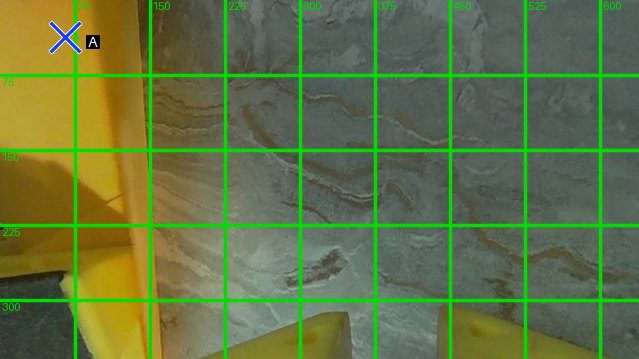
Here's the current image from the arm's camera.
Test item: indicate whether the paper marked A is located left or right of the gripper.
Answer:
I'd say left.
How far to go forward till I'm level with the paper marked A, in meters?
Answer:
0.099m forward.
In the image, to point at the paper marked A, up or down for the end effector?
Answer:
Move the hand up.
